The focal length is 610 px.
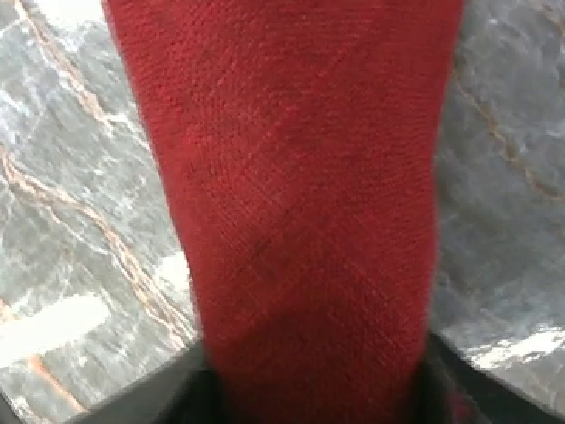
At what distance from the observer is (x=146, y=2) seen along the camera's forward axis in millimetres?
108

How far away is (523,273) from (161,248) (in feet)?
0.293

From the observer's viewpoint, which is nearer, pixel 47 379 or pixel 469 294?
pixel 469 294

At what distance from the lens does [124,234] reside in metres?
0.156

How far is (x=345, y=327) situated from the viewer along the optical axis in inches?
4.28

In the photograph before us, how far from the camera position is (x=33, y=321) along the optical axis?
0.559ft

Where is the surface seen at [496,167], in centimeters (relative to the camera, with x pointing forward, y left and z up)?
(13.3, -4.8, 1.0)

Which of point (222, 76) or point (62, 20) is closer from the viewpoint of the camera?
point (222, 76)

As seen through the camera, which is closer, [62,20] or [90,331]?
[62,20]

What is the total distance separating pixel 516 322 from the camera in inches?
5.66

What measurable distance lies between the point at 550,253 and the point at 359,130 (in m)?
0.062

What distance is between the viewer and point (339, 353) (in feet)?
0.359

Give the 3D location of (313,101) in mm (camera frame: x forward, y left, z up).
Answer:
(104, -5, 19)

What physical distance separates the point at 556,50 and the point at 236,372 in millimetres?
92

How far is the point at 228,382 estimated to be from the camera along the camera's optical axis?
0.379 ft

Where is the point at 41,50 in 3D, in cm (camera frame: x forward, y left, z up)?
(14.4, 5.5, 3.7)

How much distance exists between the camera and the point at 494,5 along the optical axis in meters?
0.122

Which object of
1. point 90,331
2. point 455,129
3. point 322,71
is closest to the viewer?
point 322,71

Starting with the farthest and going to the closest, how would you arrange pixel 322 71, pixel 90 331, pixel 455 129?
1. pixel 90 331
2. pixel 455 129
3. pixel 322 71

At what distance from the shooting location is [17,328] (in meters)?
0.172

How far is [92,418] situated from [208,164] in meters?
0.046

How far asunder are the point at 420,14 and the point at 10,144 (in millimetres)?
103
